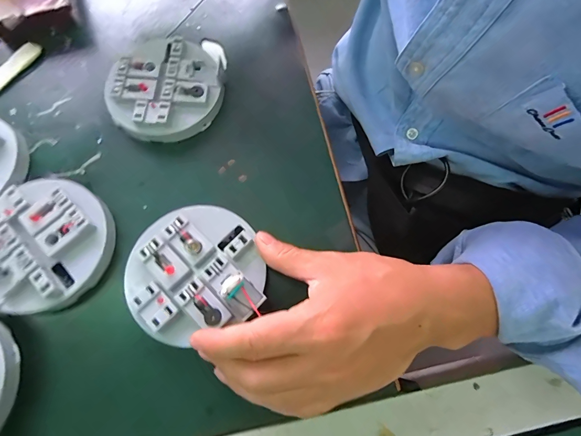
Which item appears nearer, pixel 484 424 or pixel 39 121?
pixel 484 424

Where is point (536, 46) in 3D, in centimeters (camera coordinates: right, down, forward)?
(12.5, -8.7, 16.6)

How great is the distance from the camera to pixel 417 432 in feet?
0.740

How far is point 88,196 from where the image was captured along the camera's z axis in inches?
10.25

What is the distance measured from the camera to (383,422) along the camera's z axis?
0.746 ft

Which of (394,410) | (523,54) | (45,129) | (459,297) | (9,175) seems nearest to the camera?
(523,54)

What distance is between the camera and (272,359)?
19.2cm

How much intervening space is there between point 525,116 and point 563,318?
0.409ft

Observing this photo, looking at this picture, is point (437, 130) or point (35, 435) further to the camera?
point (437, 130)

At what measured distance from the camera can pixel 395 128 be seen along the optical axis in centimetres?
31.9

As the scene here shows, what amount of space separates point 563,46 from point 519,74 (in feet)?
0.080

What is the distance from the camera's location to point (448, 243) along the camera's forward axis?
0.312 m

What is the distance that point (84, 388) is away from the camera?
25.9cm

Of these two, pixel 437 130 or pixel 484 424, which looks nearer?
pixel 484 424

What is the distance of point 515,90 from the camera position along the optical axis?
18.8 cm

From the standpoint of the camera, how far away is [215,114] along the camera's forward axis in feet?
1.007

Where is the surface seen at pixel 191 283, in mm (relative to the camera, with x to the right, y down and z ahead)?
(-72, 48, 236)

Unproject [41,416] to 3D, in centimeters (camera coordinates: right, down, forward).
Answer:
(-18.2, 14.5, 23.8)

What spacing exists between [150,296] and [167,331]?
2.7 cm

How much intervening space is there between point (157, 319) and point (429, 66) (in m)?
0.253

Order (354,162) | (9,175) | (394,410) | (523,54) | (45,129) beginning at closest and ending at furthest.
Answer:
(523,54)
(394,410)
(9,175)
(45,129)
(354,162)

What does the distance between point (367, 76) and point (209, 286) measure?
0.262 meters

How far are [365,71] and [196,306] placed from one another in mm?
284
